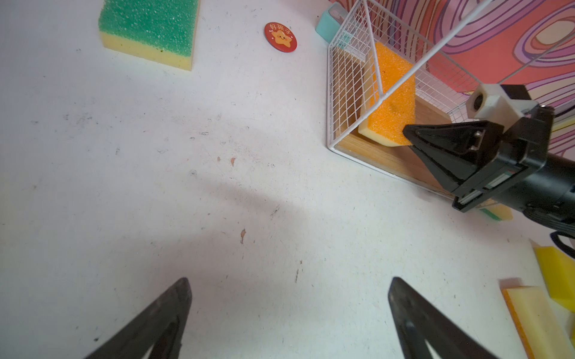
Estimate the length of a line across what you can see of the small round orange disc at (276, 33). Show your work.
Actual span ~ 4.9 cm
Edges: (267, 24), (293, 50)
Span in the image = sqrt((293 - 267)**2 + (50 - 24)**2) = 37 px
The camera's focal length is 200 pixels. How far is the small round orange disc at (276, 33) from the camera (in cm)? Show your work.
Depth = focal length * actual span / span in the image = 200 * 4.9 / 37 = 26.5 cm
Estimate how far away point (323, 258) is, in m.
0.189
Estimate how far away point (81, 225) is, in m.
0.126
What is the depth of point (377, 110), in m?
0.227
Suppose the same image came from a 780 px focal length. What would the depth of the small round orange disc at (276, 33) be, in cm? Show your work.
Depth = focal length * actual span / span in the image = 780 * 4.9 / 37 = 103.3 cm
